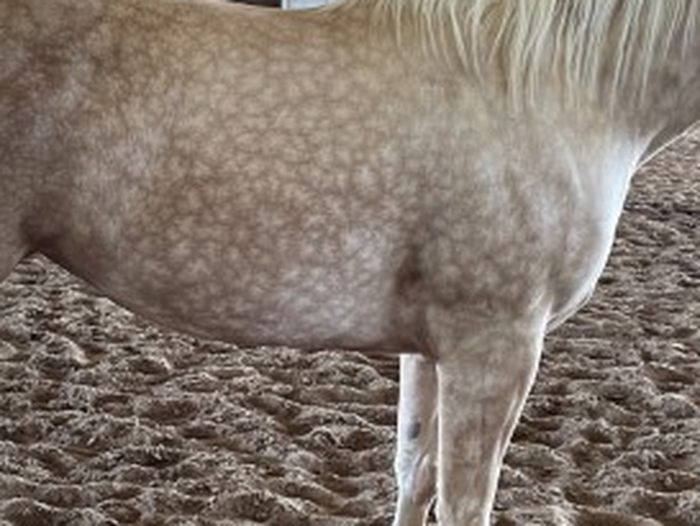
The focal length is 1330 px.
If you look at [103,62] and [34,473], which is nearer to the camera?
[103,62]

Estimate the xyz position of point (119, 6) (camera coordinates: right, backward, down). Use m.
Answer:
(-0.41, -2.37, -0.46)

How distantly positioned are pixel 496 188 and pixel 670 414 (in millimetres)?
2360

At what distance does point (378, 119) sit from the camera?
2.38 m

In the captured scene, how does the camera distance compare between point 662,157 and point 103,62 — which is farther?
point 662,157

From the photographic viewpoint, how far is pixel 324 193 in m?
2.35

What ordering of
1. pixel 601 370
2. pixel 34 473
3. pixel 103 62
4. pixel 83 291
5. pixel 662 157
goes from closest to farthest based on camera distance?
pixel 103 62, pixel 34 473, pixel 601 370, pixel 83 291, pixel 662 157

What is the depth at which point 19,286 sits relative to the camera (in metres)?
6.45

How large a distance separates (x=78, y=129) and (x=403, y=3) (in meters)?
0.67

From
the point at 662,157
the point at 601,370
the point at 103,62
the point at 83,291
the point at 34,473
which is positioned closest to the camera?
the point at 103,62

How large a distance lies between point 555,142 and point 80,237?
87cm

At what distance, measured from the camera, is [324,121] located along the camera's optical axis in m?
2.37

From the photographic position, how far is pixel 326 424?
4.34m

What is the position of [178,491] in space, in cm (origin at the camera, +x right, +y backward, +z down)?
(-48, -370, 63)

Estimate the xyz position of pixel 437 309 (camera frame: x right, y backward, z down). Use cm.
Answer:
(16, -242, 8)

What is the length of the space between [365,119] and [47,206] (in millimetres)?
582

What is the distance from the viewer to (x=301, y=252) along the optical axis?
2358mm

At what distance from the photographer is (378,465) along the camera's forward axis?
400 cm

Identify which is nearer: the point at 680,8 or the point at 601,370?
the point at 680,8

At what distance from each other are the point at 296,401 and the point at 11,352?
4.12ft

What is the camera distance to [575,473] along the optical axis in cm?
396

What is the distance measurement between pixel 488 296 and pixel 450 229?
139 millimetres

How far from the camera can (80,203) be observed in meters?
2.31
